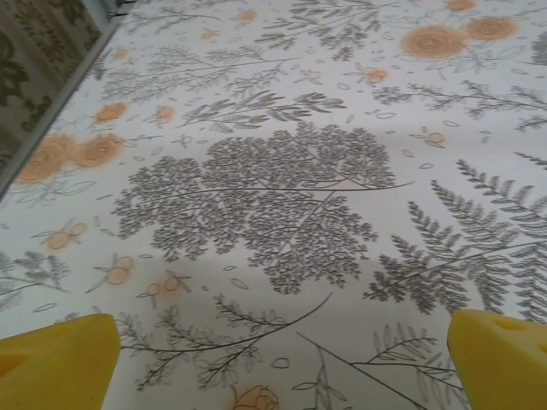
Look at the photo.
- is the surface at (x=67, y=366) behind the surface at (x=458, y=104) depth-wise
- No.
- For this image, determine the depth of the surface at (x=470, y=34). [centimeters] Answer in a sentence.
- The distance from the camera to the surface at (x=470, y=34) comes out to 23.1 centimetres.
- Work out how much farther the surface at (x=24, y=105) lies from the camera than the surface at (x=186, y=196) does. [centimeters] Answer in a sentence.
- From the camera, the surface at (x=24, y=105) is more distant than the surface at (x=186, y=196) by 13.0 centimetres.
- what is distance of the surface at (x=349, y=90) to the camera
[centimeters] Answer in a sentence.
- Relative to the camera, the surface at (x=349, y=90) sits at a depth of 21.7 centimetres.
- What's the distance to the surface at (x=435, y=114) from the camera position in centimeters? Answer in a sentence.
- The surface at (x=435, y=114) sits 19.3 centimetres from the camera.
- Between the surface at (x=470, y=34) and the surface at (x=24, y=105), how far is it in centimeters? Answer in a sentence.
- The straight-line distance between the surface at (x=24, y=105) and the surface at (x=470, y=34) is 38.9 centimetres.
